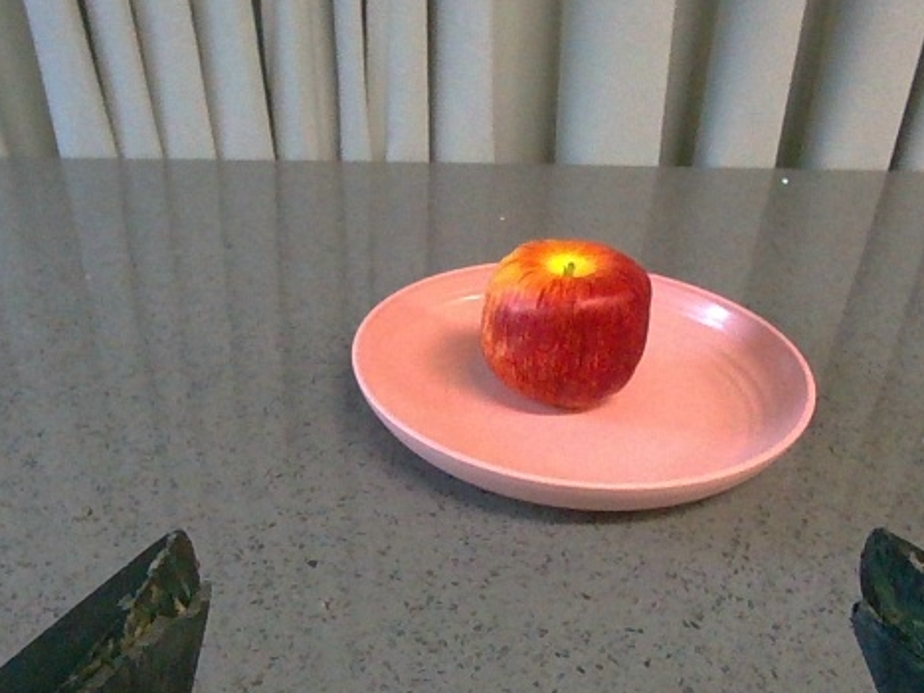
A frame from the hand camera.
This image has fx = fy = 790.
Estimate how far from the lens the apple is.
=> Around 307 millimeters
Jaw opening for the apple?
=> Around 68 millimeters
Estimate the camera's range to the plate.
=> Around 345 millimeters
